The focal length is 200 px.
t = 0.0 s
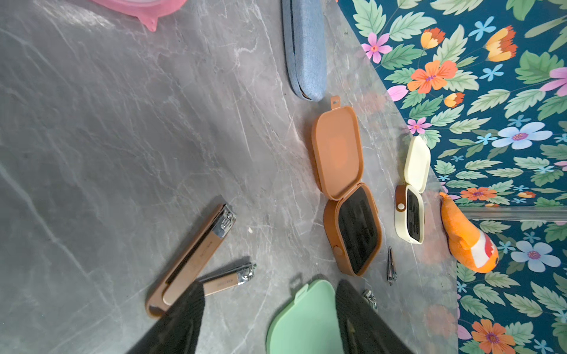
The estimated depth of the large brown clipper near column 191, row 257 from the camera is 150 millimeters.
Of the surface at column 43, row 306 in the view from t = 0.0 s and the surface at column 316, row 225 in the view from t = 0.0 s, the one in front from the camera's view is the surface at column 43, row 306 in the view from t = 0.0 s.
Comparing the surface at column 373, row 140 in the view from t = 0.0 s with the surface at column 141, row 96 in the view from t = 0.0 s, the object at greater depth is the surface at column 373, row 140 in the view from t = 0.0 s.
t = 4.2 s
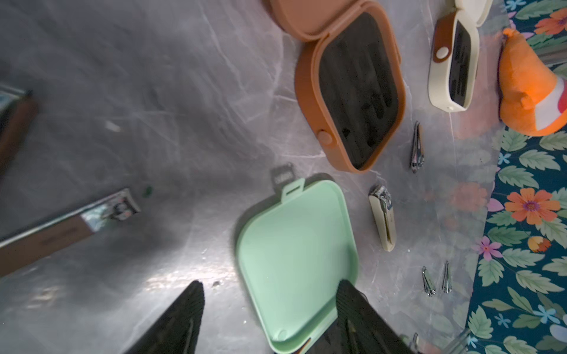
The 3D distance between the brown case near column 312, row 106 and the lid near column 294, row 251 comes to 107 millimeters.
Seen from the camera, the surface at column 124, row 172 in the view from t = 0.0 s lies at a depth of 138 millimeters.
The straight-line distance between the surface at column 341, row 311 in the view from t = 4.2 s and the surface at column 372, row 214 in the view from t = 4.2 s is 160 millimeters.
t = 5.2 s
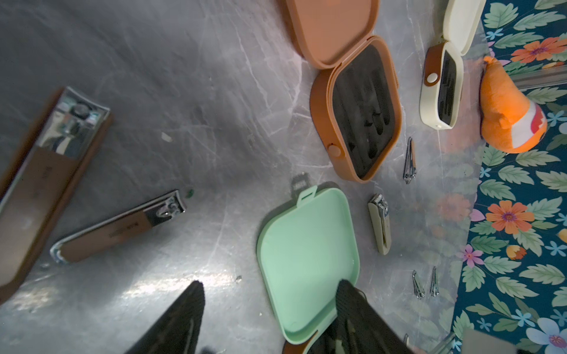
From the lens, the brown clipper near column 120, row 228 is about 96 millimeters away.
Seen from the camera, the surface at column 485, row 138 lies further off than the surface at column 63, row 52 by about 438 millimeters.
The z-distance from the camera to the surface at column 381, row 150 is 217 millimeters.
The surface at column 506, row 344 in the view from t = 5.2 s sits 536 millimeters from the camera.
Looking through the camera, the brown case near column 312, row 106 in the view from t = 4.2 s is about 141 millimeters away.
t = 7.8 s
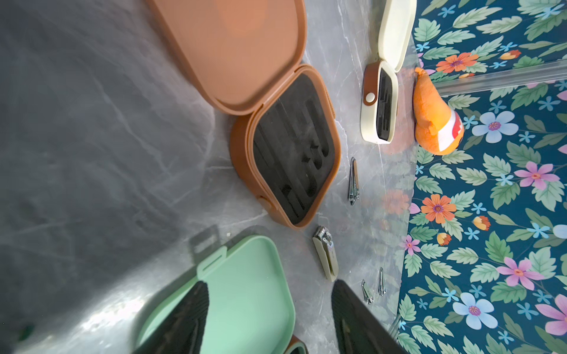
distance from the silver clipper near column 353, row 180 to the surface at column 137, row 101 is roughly 260 millimeters
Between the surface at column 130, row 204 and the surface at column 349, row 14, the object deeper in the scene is the surface at column 349, row 14.
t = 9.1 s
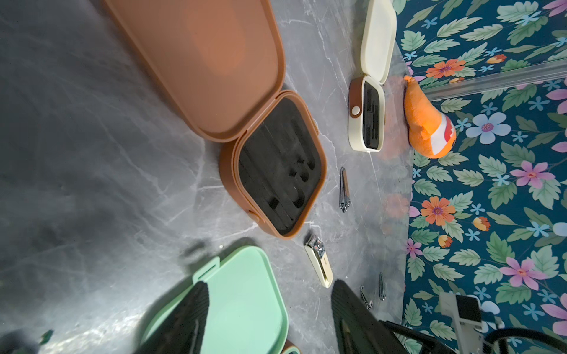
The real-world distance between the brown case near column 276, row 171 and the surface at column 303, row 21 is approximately 165 millimeters.
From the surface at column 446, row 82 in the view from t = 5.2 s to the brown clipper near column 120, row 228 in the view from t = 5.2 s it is 421 millimeters.
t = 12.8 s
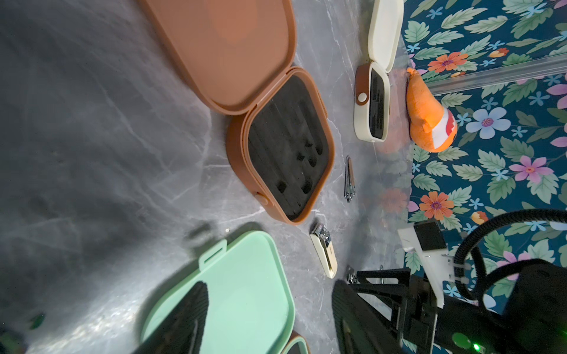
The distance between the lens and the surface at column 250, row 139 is 139 millimeters.
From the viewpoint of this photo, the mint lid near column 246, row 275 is 160 millimeters away.
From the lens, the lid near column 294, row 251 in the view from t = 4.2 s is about 163 millimeters away.
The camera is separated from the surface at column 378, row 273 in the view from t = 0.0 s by 337 millimeters.
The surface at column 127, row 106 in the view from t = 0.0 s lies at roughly 143 millimeters from the camera.
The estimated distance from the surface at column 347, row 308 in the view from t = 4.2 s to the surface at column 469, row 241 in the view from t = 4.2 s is 594 millimeters.
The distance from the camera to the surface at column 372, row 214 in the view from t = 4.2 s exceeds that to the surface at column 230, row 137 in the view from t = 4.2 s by 101 millimeters.
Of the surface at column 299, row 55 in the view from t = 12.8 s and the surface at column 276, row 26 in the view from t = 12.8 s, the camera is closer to the surface at column 276, row 26 in the view from t = 12.8 s.
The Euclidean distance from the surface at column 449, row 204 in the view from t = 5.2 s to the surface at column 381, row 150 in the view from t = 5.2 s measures 363 millimeters.
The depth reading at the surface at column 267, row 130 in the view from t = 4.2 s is 137 millimeters.
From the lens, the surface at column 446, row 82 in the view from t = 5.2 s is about 296 millimeters away.
